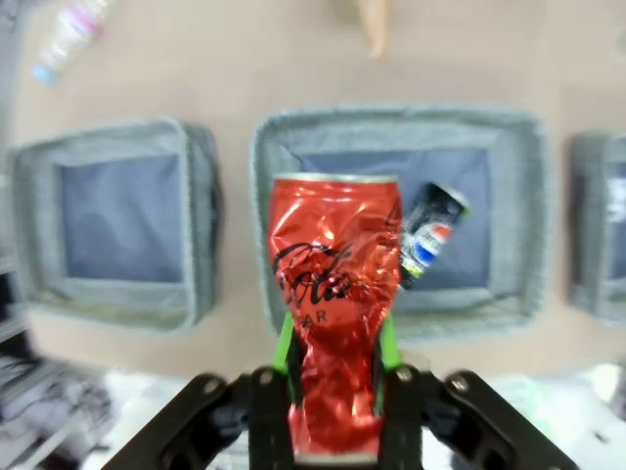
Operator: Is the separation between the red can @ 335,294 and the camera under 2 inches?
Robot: no
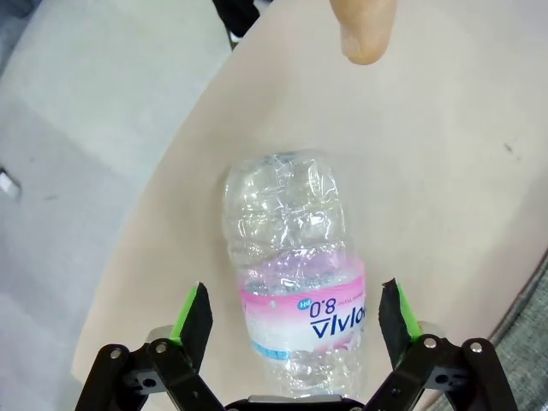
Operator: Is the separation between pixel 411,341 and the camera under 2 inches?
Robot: no
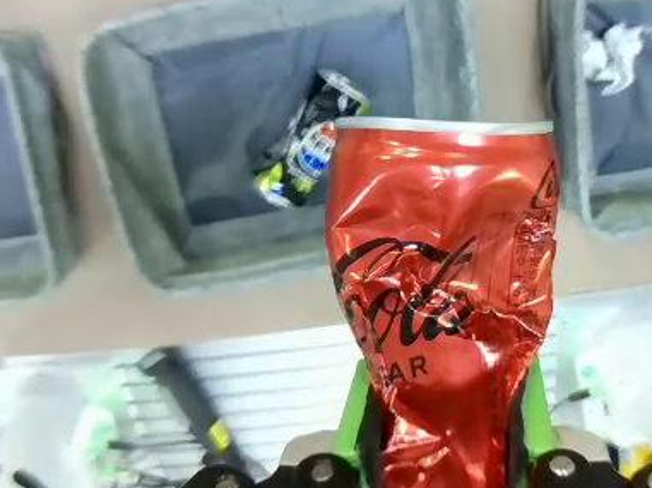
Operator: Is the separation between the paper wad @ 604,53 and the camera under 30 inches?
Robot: yes
